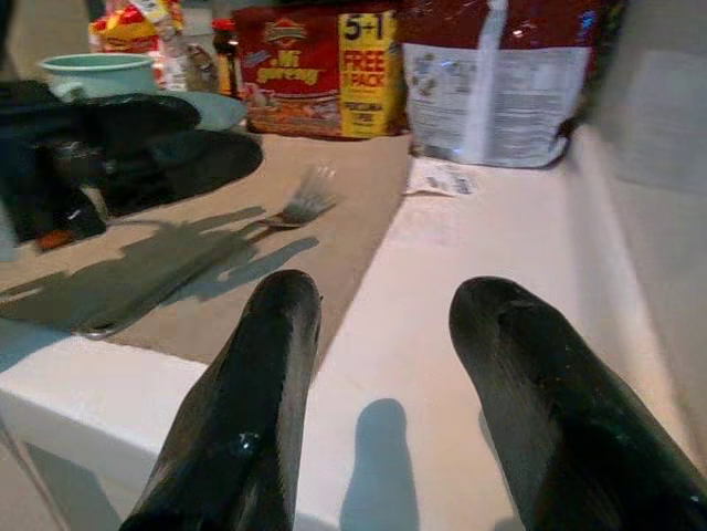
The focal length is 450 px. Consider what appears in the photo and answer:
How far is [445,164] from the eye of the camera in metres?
0.388

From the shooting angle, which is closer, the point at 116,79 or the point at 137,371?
the point at 137,371

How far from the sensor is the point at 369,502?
137 mm

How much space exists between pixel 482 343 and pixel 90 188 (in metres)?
0.159

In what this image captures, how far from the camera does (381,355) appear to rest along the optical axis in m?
0.193

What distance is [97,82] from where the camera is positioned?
0.334 metres

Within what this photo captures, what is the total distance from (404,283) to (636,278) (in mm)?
106

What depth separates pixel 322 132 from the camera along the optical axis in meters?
0.461

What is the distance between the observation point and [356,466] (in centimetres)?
14.8

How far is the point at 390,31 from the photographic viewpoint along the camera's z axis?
39.8 cm

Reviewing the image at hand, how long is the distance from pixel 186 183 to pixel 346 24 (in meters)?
0.291

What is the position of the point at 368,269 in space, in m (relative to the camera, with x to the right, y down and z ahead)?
(0.009, 0.004, 0.252)

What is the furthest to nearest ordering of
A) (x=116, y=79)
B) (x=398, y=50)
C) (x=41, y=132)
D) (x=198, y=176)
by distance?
(x=398, y=50) → (x=116, y=79) → (x=198, y=176) → (x=41, y=132)

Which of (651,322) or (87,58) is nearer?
(651,322)

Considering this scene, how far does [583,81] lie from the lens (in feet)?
1.136

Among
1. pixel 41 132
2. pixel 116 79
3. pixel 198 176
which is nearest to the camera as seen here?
pixel 41 132

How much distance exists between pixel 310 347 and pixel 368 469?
0.067m

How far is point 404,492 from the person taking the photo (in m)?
0.140

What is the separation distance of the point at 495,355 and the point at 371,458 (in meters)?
0.087

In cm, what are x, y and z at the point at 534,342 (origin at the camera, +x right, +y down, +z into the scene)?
(2.9, 1.3, 7.1)

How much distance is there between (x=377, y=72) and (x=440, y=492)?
37.2cm

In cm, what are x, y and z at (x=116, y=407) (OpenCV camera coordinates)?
(-9.1, 5.5, 17.1)

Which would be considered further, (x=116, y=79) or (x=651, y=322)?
(x=116, y=79)
